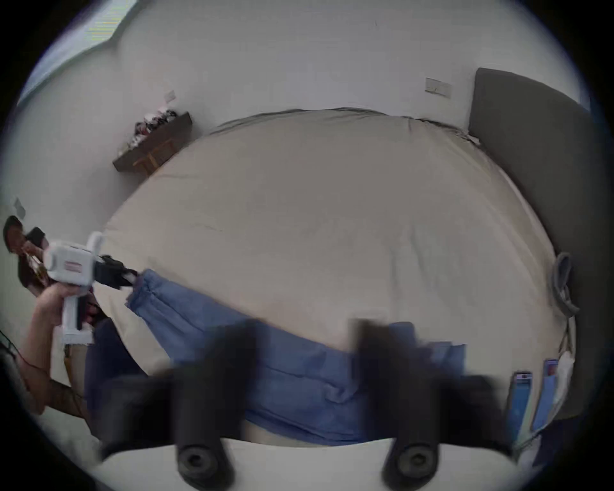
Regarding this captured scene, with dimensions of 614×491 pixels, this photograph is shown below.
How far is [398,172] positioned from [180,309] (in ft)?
2.072

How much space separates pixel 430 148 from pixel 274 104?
110.6 centimetres

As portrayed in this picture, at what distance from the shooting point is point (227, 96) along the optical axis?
3.401 feet

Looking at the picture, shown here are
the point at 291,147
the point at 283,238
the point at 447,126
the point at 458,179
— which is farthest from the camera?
the point at 447,126

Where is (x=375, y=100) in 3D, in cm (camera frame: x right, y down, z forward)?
(43.9, -93.6, 87.5)

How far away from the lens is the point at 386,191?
0.417 metres

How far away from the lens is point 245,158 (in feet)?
2.111

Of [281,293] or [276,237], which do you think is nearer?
[281,293]

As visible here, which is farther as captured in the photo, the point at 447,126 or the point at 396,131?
the point at 447,126

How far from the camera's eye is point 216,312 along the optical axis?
0.271 metres

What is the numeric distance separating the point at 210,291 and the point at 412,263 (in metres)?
0.378

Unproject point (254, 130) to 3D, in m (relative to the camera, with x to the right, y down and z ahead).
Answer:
(-0.303, -0.667, 0.892)

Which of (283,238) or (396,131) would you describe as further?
(396,131)

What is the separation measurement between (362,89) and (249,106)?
0.844 metres

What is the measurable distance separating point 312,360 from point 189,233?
0.422 metres

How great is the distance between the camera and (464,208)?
35.1 centimetres

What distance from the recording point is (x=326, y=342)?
0.237 metres

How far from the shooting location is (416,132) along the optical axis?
0.670 m

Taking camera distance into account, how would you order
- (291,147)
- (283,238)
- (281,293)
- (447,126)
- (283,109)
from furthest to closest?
(283,109)
(447,126)
(291,147)
(283,238)
(281,293)

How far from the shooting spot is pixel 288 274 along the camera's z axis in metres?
0.312

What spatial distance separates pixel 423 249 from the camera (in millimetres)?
303

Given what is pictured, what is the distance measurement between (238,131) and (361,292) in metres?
1.150

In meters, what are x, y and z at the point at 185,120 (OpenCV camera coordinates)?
(-1.135, -1.174, 1.181)
